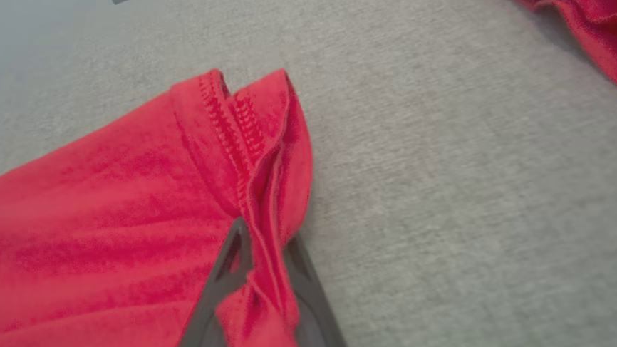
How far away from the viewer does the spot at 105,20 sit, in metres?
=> About 0.234 metres.
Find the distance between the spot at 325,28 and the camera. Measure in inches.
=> The depth is 6.4 inches.
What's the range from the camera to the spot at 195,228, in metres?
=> Around 0.097 metres.
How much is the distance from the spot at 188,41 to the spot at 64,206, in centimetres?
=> Around 10.9 centimetres.
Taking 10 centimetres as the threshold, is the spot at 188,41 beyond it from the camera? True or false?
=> true
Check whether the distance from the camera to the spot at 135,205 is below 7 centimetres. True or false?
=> false
